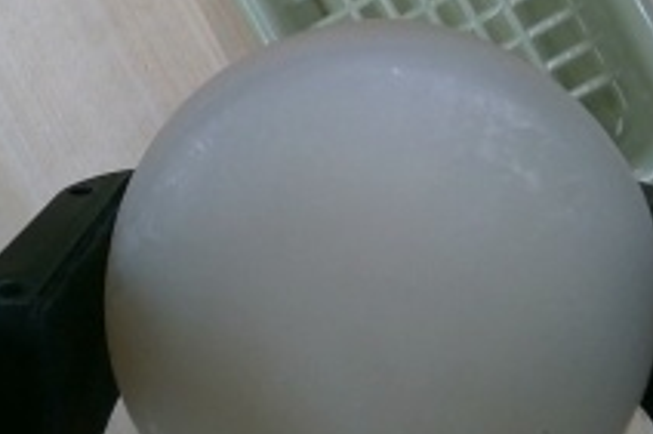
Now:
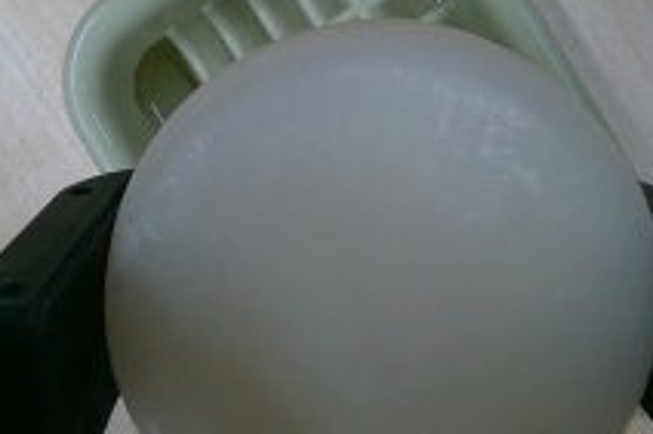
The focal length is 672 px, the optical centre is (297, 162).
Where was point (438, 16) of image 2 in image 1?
out of view
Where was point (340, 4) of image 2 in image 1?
out of view
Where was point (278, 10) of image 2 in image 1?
out of view
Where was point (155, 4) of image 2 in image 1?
out of view
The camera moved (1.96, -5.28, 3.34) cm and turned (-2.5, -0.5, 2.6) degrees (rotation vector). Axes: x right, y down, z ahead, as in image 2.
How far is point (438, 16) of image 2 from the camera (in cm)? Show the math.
Same point in image 1: out of view, so can't triangulate
Depth ≈ 13.7 cm
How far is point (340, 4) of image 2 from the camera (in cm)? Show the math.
Same point in image 1: out of view, so can't triangulate
Depth ≈ 14.1 cm
